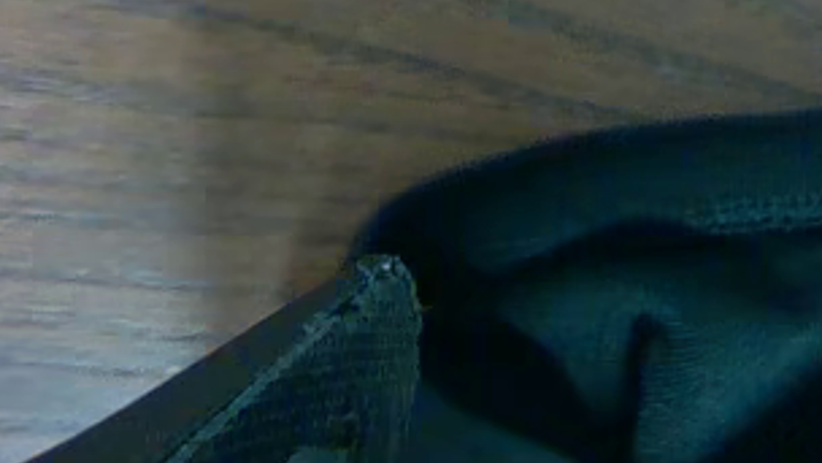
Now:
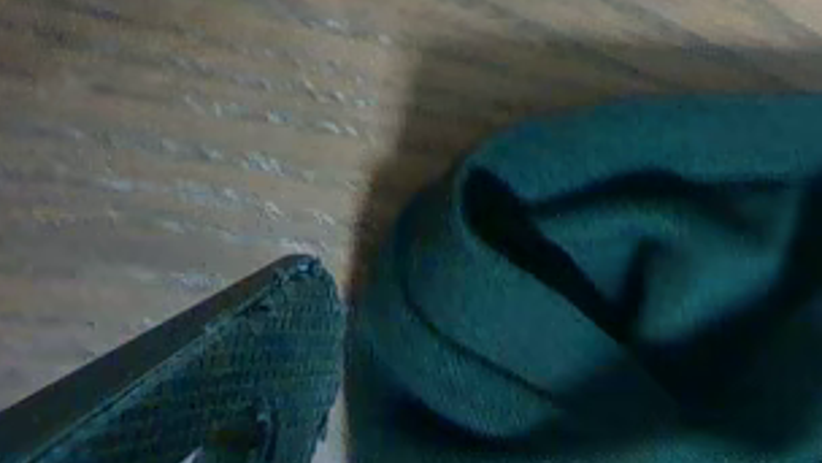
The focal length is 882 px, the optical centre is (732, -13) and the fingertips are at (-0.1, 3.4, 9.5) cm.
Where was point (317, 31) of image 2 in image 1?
[184, 116]
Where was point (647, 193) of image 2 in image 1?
[637, 256]
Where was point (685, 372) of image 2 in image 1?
out of view
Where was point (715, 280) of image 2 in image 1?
[743, 371]
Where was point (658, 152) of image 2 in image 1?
[651, 197]
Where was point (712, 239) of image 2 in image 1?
[732, 316]
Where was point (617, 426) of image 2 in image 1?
out of view
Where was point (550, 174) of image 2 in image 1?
[502, 234]
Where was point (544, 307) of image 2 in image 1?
[467, 430]
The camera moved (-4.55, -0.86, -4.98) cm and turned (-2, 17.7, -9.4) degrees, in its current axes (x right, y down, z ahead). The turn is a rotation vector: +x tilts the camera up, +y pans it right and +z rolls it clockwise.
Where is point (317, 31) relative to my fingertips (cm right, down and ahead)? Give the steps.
Same point in image 1: (184, 116)
Lens distortion: small
Without the rotation = (184, 116) rotated by (2, -17.7, 9.4) degrees = (-316, -26)
Shift in x = -316 - 317 = -633 px
Pixels from centre = -316 - 732 = -1048 px
Depth = (focal length * move right - pixels from centre * move ahead) / shift = (882 * (-4.55) - (-1048) * (-4.98)) / (-633) = (-4013.1 - 5219.04) / (-633) = -9232.14 / (-633) = 14.6 cm
Right of the camera = (x - centre x) * depth / focal length = (317 - 732) * 14.6 / 882 = -6.9 cm
Down from the camera = (y - centre y) * depth / focal length = (31 - (-13)) * 14.6 / 882 = 0.7 cm
From the fingertips = (right, down, depth) - fingertips = (-6.9, 0.7, 14.6) - (-0.1, 3.4, 9.5) = (-6.8, -2.7, 5.1) cm
Would the fingertips close on that exact spot? no
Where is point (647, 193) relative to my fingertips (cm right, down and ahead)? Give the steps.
Same point in image 1: (637, 256)
Lens distortion: small
Without the rotation = (637, 256) rotated by (2, -17.7, 9.4) degrees = (300, 202)
Shift in x = 300 - 647 = -347 px
Pixels from centre = 300 - 732 = -432 px
Depth = (focal length * move right - pixels from centre * move ahead) / shift = (882 * (-4.55) - (-432) * (-4.98)) / (-347) = (-4013.1 - 2151.36) / (-347) = -6164.46 / (-347) = 17.8 cm
Right of the camera = (x - centre x) * depth / focal length = (647 - 732) * 17.8 / 882 = -1.7 cm
Down from the camera = (y - centre y) * depth / focal length = (193 - (-13)) * 17.8 / 882 = 4.2 cm
From the fingertips = (right, down, depth) - fingertips = (-1.7, 4.2, 17.8) - (-0.1, 3.4, 9.5) = (-1.6, 0.8, 8.3) cm
Would the fingertips close on that exact spot? no
